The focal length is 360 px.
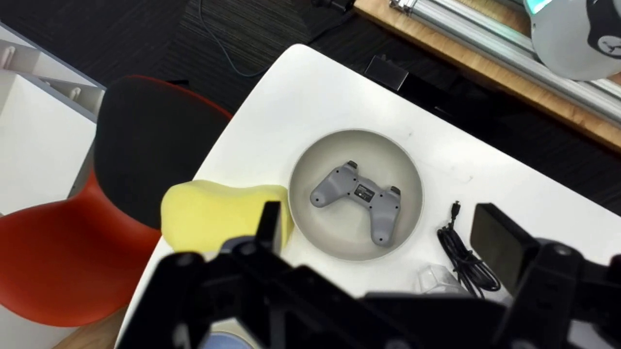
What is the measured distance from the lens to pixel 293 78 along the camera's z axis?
0.631 metres

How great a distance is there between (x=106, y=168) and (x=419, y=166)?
0.923 metres

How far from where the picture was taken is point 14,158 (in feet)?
3.793

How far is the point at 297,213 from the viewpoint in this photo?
2.026 feet

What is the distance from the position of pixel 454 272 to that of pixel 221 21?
130.2cm

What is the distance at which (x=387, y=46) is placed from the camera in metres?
1.340

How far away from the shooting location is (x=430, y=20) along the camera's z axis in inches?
20.74

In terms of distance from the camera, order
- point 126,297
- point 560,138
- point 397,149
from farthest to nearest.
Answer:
point 560,138 → point 126,297 → point 397,149

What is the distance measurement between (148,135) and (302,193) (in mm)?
626

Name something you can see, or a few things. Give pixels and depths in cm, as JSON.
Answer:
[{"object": "round beige bowl", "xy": [333, 235], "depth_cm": 63.5}, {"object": "grey two-handled plastic controller", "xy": [365, 194], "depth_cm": 59.0}]

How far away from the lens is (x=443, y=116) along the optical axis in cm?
127.7

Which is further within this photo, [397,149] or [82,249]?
[82,249]

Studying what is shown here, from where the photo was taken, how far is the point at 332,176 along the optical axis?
0.592 m

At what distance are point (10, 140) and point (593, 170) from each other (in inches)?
78.07

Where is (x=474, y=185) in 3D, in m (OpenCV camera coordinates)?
(0.270, 0.017, 0.594)

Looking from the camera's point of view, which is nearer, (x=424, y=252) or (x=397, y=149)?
(x=397, y=149)

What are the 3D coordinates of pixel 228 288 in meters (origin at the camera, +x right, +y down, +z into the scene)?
(-0.026, 0.036, 0.112)

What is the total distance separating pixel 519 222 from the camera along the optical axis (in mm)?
586
